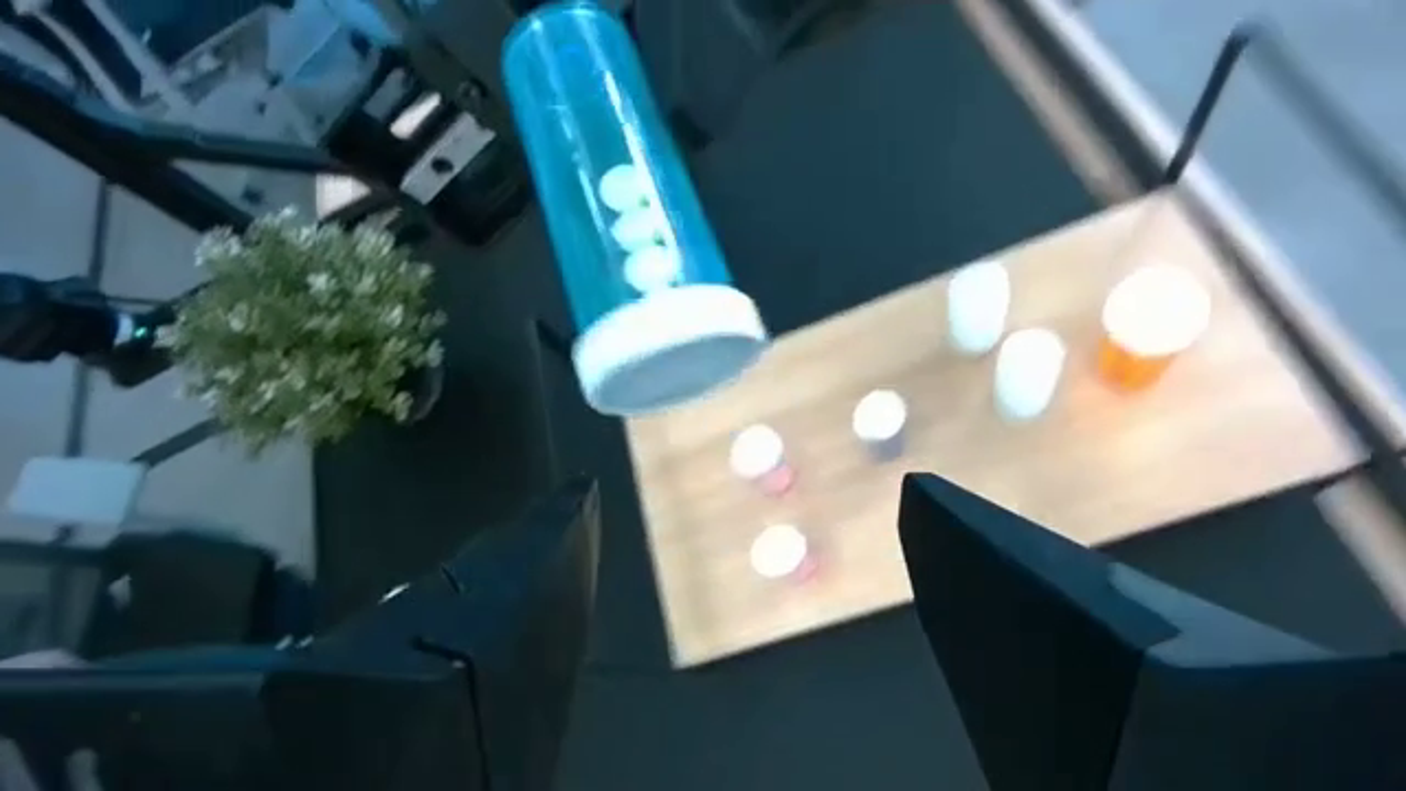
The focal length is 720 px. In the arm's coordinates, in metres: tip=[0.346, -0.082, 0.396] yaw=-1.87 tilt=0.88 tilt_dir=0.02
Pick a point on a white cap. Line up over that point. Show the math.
White cap: at (675, 341)
Spot straight below the gripper: (946, 688)
Error right in the image ≈ -0.003 m
Error up in the image ≈ 0.014 m
Image right, in the arm's axes = (cos(yaw), sin(yaw)) = (cos(-1.87), sin(-1.87)) = (-0.295, -0.956)
Image up, in the arm's axes = (-sin(yaw), cos(yaw)) = (0.956, -0.295)
Move = error right · image right + error up · image up = -0.003 · (-0.295, -0.956) + 0.014 · (0.956, -0.295) = (0.014, -0.001) m
Goal = tip + move = (0.346, -0.082) + (0.014, -0.001) = (0.360, -0.083) m
Distance to move = √(0.014² + (-0.001)²) = 0.014 m
Lined up before the move (within 0.02 m)? 0.014 < 0.02, so yes
